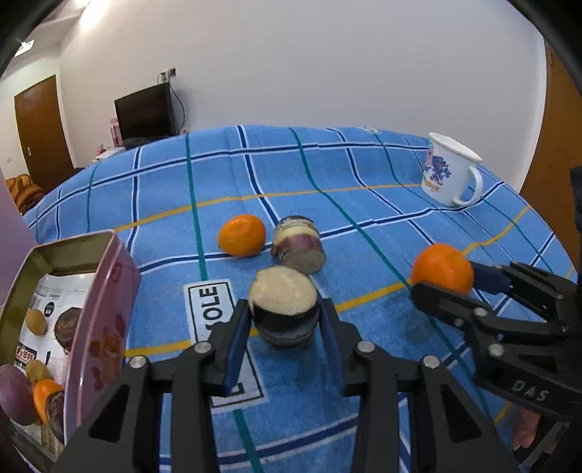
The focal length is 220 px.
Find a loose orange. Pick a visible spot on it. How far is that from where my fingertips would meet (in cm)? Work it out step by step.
Where the fingertips would meet: pixel (284, 306), depth ≈ 13.1 cm
Loose orange: pixel (242, 235), depth ≈ 17.6 cm
Ahead = object depth - fingertip depth = 17.6 - 13.1 = 4.5 cm
Right of the fingertips ≈ -3.4 cm
Down from the fingertips ≈ -4.6 cm
Total distance = √(ahead² + right² + down²) = √(4.5² + (-3.4)² + (-4.6)²) = 7.3 cm
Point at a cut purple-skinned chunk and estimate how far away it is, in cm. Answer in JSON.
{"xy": [284, 309], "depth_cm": 9.8}
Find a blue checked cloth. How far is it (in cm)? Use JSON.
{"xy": [327, 175], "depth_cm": 29.8}
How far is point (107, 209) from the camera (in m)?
0.21
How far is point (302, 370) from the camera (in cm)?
12.1
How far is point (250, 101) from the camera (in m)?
1.14
